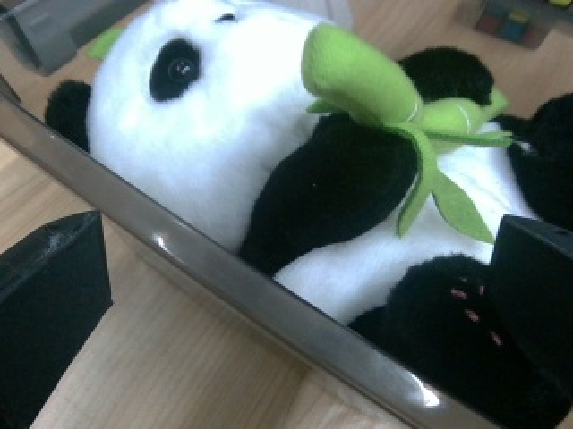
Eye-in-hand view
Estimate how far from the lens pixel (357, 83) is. 9.9 centimeters.
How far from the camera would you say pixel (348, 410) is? Roughly 19.8 centimeters.
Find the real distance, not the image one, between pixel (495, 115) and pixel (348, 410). Close to 15.4 centimeters.
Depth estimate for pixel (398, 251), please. The depth is 12.9 centimeters.
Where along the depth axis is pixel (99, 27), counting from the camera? About 16.2 centimeters.
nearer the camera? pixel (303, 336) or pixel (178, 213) Pixel (303, 336) is in front.
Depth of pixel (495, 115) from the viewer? The camera is 16.9 centimeters from pixel (495, 115).
